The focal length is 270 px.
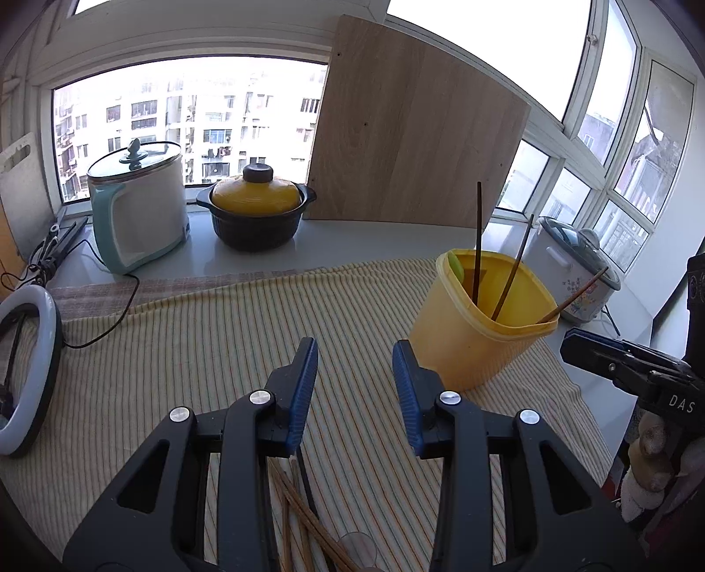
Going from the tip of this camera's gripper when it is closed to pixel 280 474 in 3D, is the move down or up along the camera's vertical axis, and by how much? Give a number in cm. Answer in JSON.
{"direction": "down", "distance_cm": 14.0}

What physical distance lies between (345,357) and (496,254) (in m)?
0.22

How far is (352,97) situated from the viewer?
401 mm

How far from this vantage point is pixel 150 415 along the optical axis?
18.6 cm

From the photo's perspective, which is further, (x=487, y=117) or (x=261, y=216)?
(x=487, y=117)

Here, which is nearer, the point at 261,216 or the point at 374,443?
the point at 374,443

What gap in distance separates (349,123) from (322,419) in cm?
46.1

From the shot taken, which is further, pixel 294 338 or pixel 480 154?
pixel 480 154

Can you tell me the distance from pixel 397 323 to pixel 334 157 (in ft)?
1.04

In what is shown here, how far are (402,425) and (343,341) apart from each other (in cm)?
12.4

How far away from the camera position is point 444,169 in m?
0.57

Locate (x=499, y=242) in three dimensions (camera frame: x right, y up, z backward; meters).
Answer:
(0.428, 0.105, -0.713)

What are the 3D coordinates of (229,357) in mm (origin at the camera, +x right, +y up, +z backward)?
(-135, -87, -267)

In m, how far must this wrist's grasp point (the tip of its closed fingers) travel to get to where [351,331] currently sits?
0.21

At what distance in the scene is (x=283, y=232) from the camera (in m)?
0.42

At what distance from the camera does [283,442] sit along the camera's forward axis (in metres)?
0.06

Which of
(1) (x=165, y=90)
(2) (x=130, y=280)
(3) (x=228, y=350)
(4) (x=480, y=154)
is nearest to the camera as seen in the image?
(3) (x=228, y=350)

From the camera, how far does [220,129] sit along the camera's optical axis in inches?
17.27

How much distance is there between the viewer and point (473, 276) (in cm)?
30.1

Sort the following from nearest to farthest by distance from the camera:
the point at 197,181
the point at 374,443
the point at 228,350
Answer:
1. the point at 374,443
2. the point at 228,350
3. the point at 197,181

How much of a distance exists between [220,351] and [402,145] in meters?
0.48

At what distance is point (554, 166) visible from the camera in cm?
79.6

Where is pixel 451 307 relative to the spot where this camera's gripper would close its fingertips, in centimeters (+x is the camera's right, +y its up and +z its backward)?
(8.7, 0.9, -9.7)

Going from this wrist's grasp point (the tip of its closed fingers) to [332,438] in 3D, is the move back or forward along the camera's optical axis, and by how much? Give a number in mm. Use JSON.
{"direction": "forward", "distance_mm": 99}

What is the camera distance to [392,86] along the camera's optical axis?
0.41 metres

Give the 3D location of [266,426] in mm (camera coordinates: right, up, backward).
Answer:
(-25, -44, -68)

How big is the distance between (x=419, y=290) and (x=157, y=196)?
42.5cm
